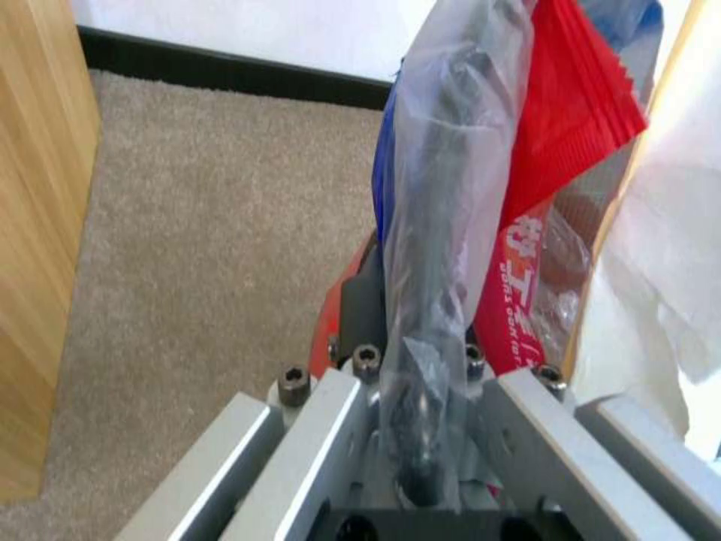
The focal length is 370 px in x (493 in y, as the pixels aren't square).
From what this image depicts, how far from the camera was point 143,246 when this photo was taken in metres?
0.484

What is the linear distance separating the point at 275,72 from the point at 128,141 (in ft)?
0.834

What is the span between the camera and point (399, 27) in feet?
2.116

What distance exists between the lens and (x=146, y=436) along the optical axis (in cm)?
39.4

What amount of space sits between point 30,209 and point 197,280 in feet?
0.602

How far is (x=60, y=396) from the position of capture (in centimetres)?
38.5

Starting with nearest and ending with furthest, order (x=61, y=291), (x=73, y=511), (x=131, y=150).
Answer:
(x=73, y=511)
(x=61, y=291)
(x=131, y=150)

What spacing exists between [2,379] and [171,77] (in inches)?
17.59

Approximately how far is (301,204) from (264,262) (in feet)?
0.351

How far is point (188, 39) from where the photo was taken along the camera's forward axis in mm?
587

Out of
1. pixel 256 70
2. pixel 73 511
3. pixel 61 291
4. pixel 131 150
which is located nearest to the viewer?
pixel 73 511

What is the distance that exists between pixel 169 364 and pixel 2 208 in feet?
0.636

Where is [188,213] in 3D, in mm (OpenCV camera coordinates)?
(-248, -61, 525)

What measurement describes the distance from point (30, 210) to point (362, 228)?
41.5cm

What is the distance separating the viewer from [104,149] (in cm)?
52.6

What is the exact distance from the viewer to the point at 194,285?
1.583 feet

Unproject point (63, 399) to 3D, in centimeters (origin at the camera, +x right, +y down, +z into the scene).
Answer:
(-31.5, 10.3, 38.4)

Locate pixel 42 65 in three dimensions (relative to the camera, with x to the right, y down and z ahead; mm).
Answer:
(-324, -156, 369)

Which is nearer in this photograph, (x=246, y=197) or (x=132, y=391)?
(x=132, y=391)

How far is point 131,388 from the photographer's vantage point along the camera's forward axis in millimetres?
409

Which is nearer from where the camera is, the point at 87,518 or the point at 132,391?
the point at 87,518

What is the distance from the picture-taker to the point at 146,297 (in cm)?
45.8

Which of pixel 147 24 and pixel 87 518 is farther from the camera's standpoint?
pixel 147 24
